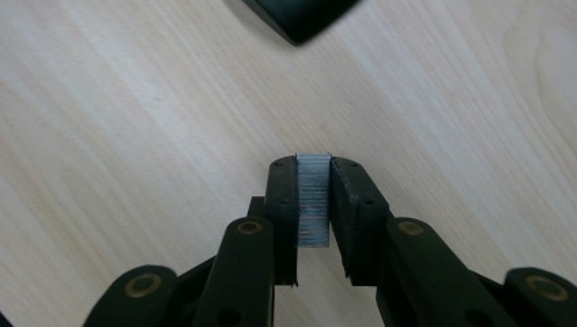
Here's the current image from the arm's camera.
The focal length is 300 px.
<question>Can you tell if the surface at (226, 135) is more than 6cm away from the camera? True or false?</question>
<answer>True.</answer>
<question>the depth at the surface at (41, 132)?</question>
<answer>12.4cm.</answer>
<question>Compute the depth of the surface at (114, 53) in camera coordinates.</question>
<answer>12.1cm.</answer>
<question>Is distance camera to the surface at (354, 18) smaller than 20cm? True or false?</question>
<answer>True.</answer>
